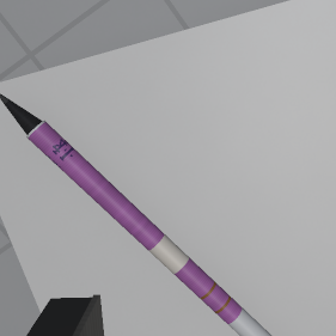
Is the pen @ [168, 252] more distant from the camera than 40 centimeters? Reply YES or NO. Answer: NO
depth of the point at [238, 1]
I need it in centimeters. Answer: 16.8 centimeters
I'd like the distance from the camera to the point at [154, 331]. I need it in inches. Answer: 7.7 inches
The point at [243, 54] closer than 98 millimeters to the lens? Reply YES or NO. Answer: NO
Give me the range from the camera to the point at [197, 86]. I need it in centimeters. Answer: 17.3 centimeters
